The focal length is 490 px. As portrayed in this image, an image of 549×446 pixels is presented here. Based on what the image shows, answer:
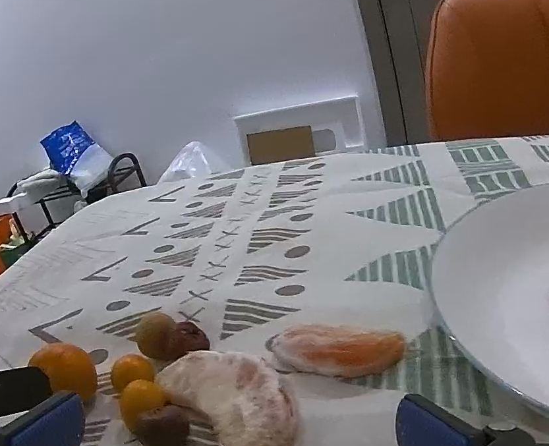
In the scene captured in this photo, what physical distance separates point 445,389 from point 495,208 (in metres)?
0.122

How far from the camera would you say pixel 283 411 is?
20.4cm

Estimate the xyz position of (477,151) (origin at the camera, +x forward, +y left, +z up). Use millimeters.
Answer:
(458, -201, 75)

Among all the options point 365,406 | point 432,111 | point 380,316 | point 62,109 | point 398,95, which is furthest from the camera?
point 62,109

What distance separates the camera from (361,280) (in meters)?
0.299

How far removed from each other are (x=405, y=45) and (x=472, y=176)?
1.310 m

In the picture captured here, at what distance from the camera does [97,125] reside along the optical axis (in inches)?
77.27

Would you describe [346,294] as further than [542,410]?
Yes

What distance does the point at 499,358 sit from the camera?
0.647ft

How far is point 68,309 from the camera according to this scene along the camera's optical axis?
0.354 meters

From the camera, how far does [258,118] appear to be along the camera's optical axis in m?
1.748

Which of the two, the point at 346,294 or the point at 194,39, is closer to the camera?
the point at 346,294

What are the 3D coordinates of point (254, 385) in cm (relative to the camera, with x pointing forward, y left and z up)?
(21.8, 0.9, -7.5)

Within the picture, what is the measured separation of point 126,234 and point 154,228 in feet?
0.107

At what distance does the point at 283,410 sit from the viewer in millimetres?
205

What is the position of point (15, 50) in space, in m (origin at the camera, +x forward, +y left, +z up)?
(1.879, 1.123, 0.801)

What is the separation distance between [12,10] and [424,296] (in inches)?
85.80

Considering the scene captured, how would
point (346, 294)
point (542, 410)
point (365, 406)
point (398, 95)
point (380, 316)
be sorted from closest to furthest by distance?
point (542, 410) < point (365, 406) < point (380, 316) < point (346, 294) < point (398, 95)

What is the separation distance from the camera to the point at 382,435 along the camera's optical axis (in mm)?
193

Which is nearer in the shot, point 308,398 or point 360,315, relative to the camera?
point 308,398

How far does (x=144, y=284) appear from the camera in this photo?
36.3 centimetres

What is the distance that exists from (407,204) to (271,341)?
171 mm

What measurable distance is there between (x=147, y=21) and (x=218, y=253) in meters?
1.611
